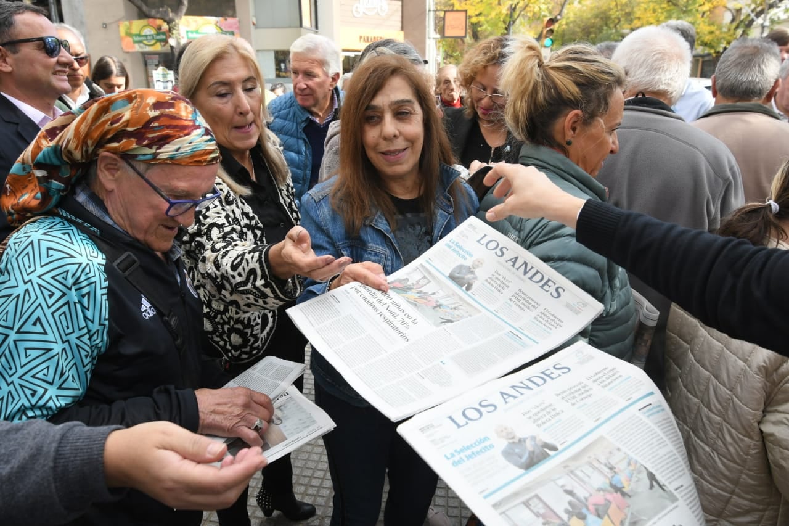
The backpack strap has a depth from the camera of 93.1 centimetres.
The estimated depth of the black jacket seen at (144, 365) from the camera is 93.3 centimetres.
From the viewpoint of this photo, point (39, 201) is 89.5 centimetres away.
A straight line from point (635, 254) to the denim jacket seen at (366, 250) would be 55.9 centimetres long.
